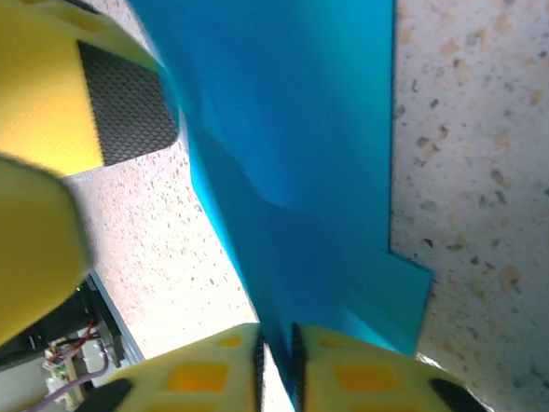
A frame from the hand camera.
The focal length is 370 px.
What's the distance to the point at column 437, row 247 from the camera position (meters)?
0.078 metres

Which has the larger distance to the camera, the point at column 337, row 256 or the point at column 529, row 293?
The point at column 337, row 256

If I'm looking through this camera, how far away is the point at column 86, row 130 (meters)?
0.084 metres

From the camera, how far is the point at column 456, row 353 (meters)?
0.081 metres

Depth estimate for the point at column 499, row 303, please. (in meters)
0.070 metres

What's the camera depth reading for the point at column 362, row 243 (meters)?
0.090 metres

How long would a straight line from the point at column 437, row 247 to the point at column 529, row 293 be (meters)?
0.018 metres

